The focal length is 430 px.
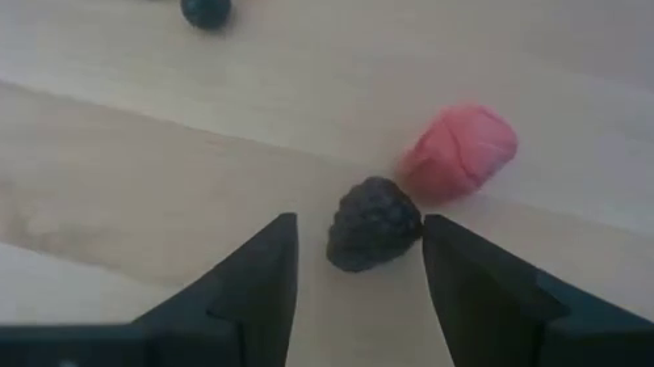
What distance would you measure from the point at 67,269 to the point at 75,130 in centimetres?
4.4

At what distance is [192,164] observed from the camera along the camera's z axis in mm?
133

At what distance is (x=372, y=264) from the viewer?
121 mm

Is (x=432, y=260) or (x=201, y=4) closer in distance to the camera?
(x=432, y=260)

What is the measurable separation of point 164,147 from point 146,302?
4.7cm

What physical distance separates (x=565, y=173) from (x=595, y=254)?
0.025 metres

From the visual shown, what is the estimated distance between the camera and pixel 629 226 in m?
0.126

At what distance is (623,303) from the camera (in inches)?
4.84

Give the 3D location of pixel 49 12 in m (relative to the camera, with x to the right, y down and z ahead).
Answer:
(-0.095, -0.059, 0.141)

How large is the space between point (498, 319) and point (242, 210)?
81 millimetres

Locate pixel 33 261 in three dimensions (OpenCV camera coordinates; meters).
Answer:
(-0.089, 0.024, 0.130)

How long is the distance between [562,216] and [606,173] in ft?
0.063

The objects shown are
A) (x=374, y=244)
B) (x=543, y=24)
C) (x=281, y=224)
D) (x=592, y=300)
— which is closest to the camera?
(x=592, y=300)

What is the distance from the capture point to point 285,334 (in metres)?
0.087

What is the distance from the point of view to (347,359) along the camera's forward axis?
12.4cm

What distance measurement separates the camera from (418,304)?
12.5 centimetres

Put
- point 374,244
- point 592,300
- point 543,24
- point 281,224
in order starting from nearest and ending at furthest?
point 592,300 < point 281,224 < point 374,244 < point 543,24

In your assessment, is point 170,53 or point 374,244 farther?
point 170,53

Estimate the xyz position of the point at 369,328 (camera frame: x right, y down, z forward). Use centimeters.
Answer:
(1.2, 4.1, 12.5)

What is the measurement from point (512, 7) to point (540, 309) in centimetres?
11.2

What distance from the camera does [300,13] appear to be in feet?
0.456

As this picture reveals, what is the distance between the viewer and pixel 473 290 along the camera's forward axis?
0.268ft
